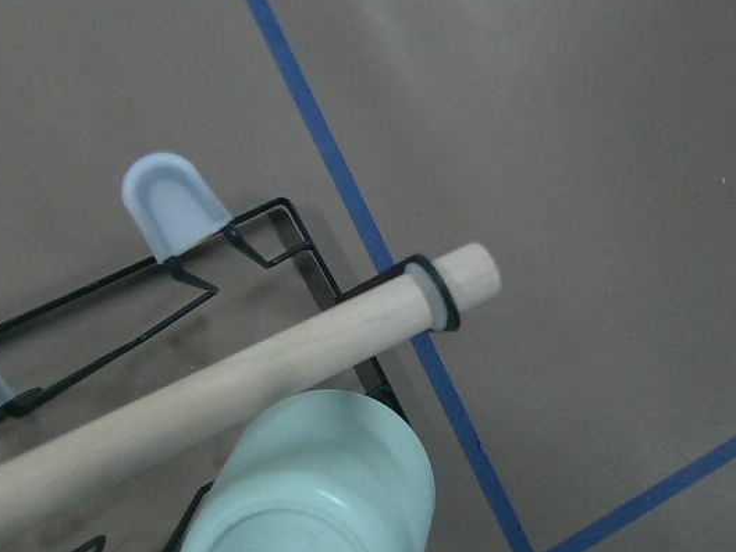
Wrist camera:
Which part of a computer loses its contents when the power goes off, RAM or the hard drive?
RAM

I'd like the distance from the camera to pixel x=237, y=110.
327mm

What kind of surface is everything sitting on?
A plain grey surface marked with tape

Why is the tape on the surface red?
It's not red; the tape is blue.

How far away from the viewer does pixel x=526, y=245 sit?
344mm

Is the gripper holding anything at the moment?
No gripper is visible, so I can't tell.

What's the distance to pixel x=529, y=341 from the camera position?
338mm

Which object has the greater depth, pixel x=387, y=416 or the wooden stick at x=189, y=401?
pixel x=387, y=416

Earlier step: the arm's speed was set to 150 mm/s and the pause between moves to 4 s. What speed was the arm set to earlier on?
The arm's speed was set to 150 mm/s.

